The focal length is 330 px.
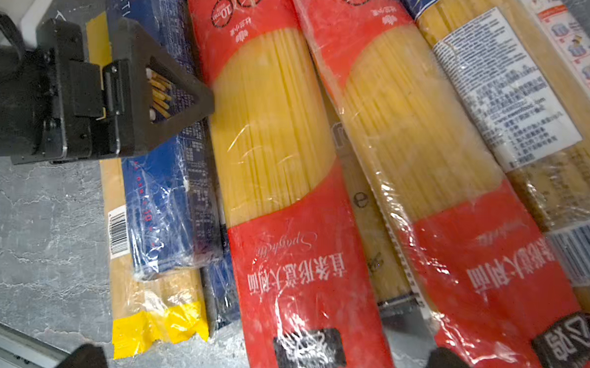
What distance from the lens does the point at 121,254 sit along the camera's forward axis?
260mm

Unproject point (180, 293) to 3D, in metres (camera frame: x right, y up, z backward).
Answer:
(-0.091, -0.080, -0.256)

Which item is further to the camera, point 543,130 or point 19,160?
point 543,130

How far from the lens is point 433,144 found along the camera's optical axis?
19.7cm

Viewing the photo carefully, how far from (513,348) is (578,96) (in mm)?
132

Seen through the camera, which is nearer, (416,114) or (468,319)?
(468,319)

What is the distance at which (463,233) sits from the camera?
18.4 cm

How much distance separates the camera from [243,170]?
21.3 cm

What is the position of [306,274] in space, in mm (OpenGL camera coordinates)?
(5, -47, -187)

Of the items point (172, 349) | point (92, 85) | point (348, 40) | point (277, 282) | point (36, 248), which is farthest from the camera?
point (36, 248)

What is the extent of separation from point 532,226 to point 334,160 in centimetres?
10.9

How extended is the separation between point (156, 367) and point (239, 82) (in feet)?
0.748

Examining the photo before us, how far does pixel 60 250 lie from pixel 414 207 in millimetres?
330

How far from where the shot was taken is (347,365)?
0.582 feet

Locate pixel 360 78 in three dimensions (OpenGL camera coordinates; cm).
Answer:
(3.9, 6.2, -20.8)

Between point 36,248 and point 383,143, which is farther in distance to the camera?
point 36,248

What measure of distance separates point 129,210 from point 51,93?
3.67 inches

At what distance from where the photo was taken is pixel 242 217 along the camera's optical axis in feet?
0.685

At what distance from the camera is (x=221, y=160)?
0.224 meters

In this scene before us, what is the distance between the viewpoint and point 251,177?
0.688ft

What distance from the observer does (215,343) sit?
0.863 feet

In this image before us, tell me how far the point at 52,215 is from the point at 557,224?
41.5cm

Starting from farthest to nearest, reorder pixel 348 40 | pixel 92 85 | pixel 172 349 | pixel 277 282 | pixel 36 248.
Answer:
1. pixel 36 248
2. pixel 172 349
3. pixel 348 40
4. pixel 277 282
5. pixel 92 85
